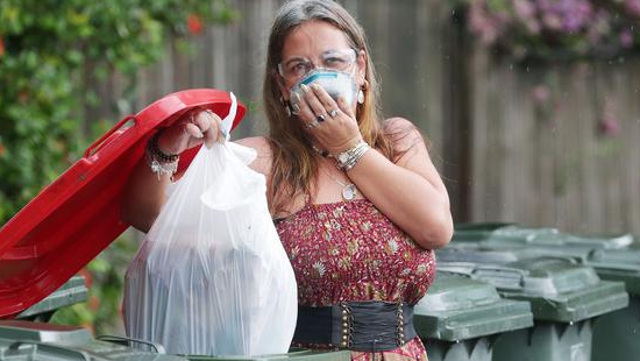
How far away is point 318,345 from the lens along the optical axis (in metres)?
6.44

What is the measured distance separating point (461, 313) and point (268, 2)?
8.30 metres

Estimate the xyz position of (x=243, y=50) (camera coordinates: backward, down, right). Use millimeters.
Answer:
(-15387, -782, -459)

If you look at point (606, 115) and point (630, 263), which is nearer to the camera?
point (630, 263)

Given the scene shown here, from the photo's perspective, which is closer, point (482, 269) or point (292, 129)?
point (292, 129)

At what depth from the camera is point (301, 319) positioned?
6536 mm

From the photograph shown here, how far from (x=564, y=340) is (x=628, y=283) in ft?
3.50

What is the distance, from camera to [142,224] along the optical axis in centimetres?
683

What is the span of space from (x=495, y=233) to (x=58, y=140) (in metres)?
2.68

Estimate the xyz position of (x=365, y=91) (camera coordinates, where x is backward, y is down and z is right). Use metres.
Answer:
(-6.80, -0.24, 0.12)

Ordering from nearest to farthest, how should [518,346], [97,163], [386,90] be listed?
[97,163] → [518,346] → [386,90]

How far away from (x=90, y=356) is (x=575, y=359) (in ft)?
11.9

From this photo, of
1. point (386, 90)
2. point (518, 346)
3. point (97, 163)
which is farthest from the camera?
point (386, 90)

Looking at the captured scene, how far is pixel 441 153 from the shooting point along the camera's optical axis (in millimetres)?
17895

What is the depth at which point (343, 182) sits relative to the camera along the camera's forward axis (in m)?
6.56

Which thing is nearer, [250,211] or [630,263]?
[250,211]

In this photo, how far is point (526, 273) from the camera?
28.9 feet

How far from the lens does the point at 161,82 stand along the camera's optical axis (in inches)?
570

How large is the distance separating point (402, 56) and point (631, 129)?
10.6 ft

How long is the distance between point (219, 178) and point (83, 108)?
278 inches

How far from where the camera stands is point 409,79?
681 inches

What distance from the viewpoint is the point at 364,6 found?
16.9m

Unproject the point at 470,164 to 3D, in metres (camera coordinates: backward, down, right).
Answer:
(-18.16, -0.11, 1.07)
